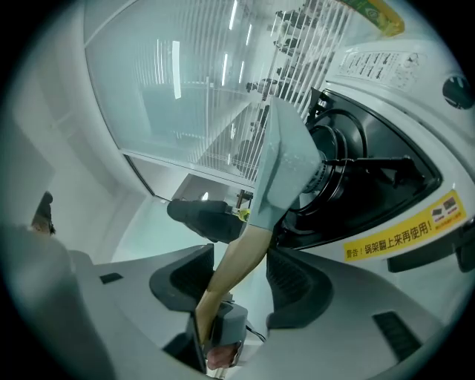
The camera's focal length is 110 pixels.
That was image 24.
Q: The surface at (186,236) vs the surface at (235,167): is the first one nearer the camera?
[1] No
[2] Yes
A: 1
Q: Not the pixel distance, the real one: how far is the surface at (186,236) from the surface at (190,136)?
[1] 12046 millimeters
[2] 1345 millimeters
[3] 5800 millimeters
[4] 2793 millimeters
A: 2
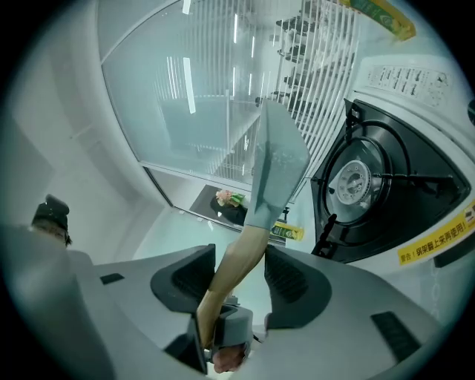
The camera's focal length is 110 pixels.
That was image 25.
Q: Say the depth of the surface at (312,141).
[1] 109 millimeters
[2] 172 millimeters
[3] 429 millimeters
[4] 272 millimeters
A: 3
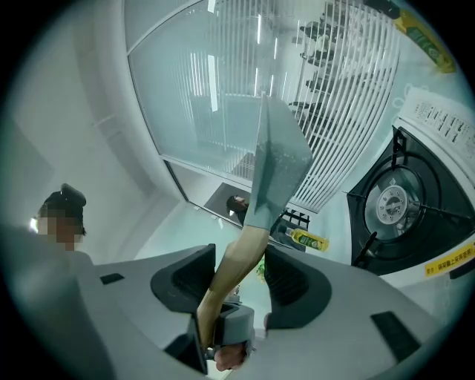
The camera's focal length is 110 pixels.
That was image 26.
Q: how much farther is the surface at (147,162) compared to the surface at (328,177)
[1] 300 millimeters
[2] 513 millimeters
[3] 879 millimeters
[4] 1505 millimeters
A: 3
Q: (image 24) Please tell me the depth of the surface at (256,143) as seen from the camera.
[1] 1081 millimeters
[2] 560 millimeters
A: 2
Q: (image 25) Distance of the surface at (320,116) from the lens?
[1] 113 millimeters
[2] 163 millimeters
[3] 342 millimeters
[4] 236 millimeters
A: 3
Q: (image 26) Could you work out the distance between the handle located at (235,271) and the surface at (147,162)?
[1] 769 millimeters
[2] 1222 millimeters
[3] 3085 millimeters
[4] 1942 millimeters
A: 4
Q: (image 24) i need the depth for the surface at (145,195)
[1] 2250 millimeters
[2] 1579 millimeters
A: 2
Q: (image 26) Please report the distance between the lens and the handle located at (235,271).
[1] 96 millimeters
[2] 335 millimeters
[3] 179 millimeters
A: 1
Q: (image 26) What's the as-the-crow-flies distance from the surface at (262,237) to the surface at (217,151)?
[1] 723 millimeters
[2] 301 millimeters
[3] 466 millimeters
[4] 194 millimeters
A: 1
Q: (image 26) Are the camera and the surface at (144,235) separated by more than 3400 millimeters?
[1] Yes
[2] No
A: 2
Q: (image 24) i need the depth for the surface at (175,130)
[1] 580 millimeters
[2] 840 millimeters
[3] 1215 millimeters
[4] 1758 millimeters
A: 1
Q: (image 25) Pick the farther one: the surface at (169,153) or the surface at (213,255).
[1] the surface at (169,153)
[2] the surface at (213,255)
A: 1
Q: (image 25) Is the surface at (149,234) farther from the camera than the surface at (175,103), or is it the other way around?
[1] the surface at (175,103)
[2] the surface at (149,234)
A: 2
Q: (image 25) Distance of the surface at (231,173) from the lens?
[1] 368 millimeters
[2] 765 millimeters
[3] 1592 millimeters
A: 2
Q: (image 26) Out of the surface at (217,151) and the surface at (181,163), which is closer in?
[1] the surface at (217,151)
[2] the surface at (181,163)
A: 1
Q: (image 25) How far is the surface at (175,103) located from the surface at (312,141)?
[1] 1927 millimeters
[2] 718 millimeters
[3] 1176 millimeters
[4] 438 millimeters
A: 2
